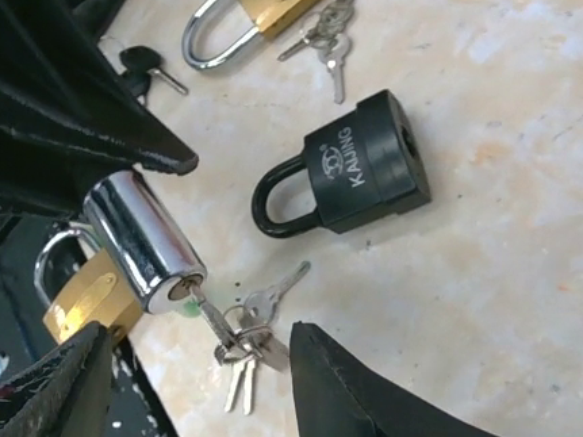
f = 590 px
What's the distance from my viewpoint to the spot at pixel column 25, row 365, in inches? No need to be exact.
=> Roughly 14 inches.
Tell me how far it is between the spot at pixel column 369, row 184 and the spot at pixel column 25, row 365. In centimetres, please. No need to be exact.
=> Roughly 26 centimetres.
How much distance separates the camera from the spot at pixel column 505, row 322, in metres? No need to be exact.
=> Roughly 0.25 metres.
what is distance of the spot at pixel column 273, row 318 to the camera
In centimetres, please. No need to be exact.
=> Roughly 30 centimetres.
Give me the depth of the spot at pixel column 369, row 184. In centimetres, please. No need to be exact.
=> Roughly 27 centimetres.
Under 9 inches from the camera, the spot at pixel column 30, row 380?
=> Yep.
